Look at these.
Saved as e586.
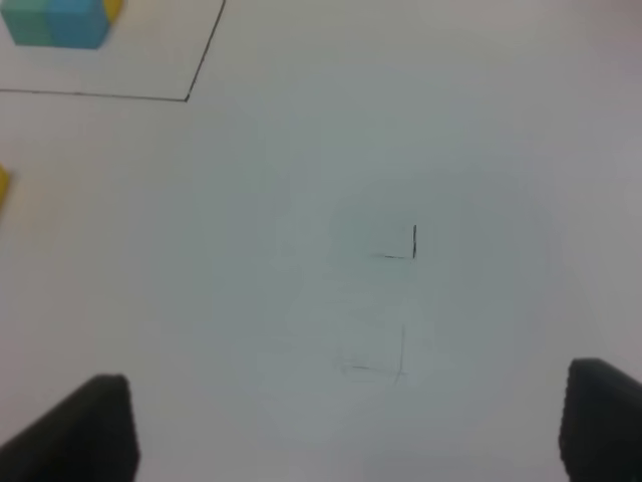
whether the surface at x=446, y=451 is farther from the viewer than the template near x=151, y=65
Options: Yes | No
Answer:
No
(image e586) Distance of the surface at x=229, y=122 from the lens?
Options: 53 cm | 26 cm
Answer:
53 cm
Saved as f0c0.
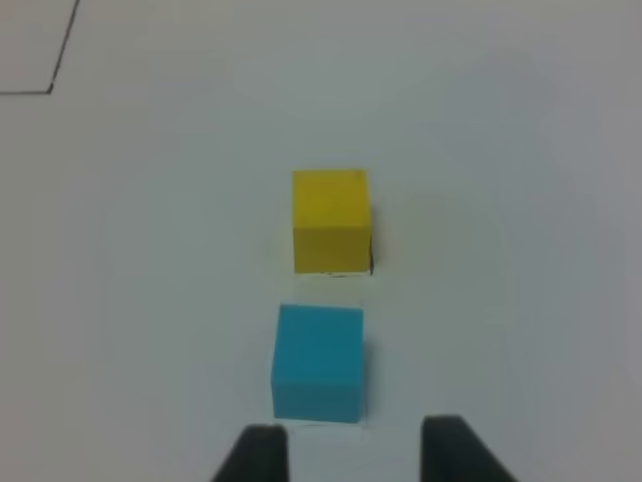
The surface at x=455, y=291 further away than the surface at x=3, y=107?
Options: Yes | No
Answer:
No
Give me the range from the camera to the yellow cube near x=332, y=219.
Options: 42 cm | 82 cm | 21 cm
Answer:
42 cm
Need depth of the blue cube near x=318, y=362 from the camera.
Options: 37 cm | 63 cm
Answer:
37 cm
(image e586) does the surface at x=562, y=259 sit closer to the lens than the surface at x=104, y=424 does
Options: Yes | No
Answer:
No
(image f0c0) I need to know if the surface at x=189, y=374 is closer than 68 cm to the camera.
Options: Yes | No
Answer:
Yes
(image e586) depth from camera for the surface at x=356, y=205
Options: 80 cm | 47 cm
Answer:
47 cm
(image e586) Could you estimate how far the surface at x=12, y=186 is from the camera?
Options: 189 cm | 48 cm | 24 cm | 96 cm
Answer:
48 cm
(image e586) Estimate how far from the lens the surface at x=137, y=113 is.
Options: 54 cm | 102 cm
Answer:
54 cm
